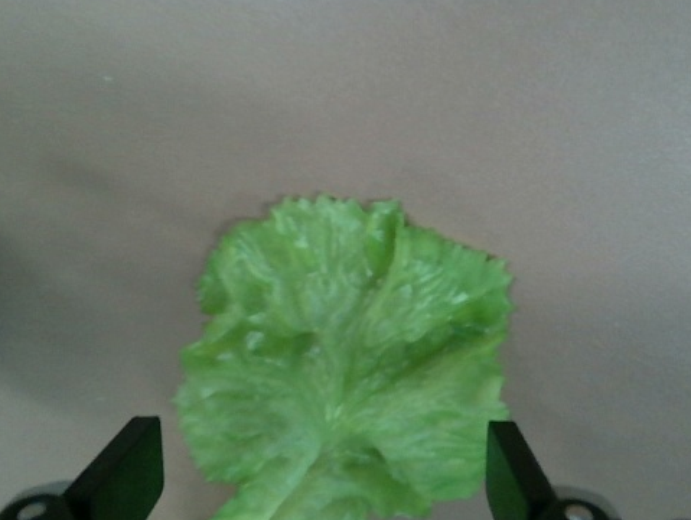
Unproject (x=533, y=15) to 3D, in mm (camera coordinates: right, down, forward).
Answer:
(60, -78, 172)

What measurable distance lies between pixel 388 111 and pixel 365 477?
13.0 centimetres

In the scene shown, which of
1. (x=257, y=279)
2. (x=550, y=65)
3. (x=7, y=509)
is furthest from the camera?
(x=257, y=279)

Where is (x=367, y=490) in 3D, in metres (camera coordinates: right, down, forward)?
(0.008, 0.083, 0.206)

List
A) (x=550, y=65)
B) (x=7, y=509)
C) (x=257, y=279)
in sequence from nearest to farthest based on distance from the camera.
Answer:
1. (x=7, y=509)
2. (x=550, y=65)
3. (x=257, y=279)

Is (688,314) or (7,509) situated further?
(688,314)

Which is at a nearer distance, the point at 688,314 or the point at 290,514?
the point at 688,314

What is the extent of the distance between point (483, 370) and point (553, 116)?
0.089 meters

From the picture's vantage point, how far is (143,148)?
0.198m

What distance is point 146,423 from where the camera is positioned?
147 mm

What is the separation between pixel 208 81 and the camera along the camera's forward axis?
0.622 ft

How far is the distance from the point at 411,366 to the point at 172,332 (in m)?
0.091

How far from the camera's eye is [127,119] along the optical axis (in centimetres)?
19.6

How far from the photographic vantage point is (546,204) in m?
0.187

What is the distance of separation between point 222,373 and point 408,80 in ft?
0.394

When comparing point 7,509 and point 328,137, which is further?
point 328,137

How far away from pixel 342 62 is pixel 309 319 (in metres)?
0.088

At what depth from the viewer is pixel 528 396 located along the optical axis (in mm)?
205

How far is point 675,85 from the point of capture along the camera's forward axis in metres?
0.172

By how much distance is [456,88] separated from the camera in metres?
0.181

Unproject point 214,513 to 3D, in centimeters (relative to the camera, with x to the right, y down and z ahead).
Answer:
(-5.3, 10.3, 23.3)

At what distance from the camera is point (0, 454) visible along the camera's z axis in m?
0.237

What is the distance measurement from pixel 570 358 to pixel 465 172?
0.254ft
